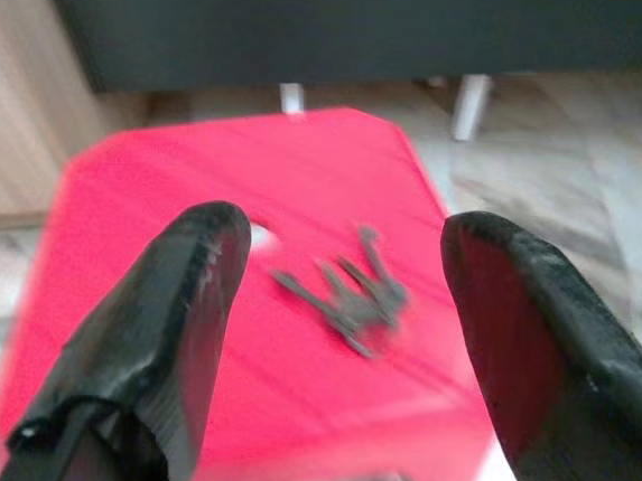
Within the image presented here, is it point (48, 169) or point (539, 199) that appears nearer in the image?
point (48, 169)

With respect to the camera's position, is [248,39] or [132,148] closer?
[132,148]

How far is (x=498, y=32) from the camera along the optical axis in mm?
808

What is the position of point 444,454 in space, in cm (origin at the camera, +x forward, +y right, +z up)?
(24.4, 6.6, -11.5)

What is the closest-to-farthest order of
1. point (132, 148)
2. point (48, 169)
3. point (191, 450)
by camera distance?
point (191, 450) < point (132, 148) < point (48, 169)

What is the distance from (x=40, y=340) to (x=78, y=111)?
0.606 m

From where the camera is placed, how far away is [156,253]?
0.228ft

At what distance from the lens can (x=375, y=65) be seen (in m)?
0.835

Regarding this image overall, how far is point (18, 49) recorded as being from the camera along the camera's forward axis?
597 mm

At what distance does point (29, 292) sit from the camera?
272mm

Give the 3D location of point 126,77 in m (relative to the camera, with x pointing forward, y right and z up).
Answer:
(0.814, -0.357, 0.298)

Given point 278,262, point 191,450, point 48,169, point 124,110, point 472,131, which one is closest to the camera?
point 191,450

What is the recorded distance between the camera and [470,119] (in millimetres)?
1017

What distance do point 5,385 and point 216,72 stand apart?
2.315 feet

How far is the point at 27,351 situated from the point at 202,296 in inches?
9.24

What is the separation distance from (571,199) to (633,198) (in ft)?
0.465

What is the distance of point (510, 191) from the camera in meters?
1.033

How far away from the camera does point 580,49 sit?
832mm

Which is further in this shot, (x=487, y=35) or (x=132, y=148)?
(x=487, y=35)

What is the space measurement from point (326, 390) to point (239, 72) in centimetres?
72.8

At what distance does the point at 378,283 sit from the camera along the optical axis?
269 mm

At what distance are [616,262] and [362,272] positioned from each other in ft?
2.694

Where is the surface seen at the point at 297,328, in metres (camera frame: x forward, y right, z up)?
(0.252, -0.013, -0.049)
